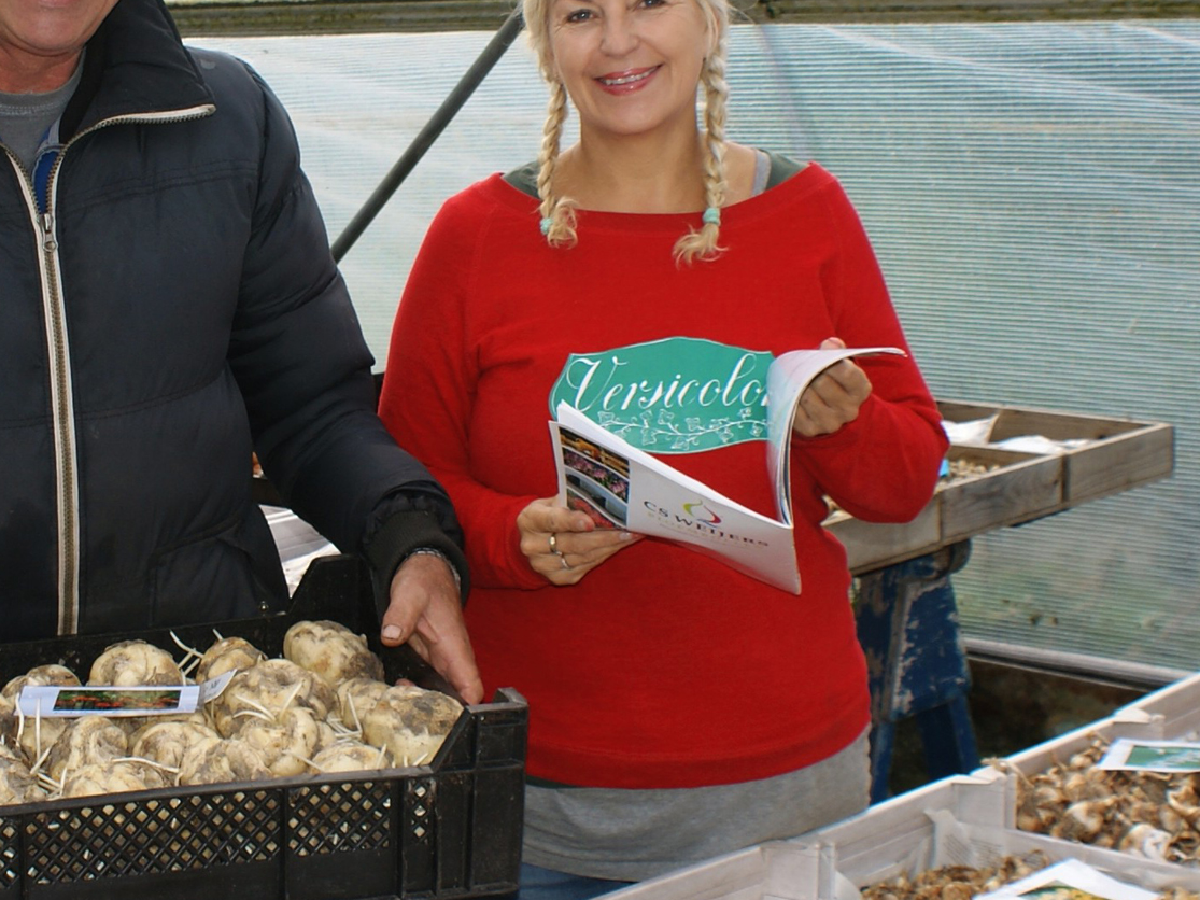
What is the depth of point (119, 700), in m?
1.75
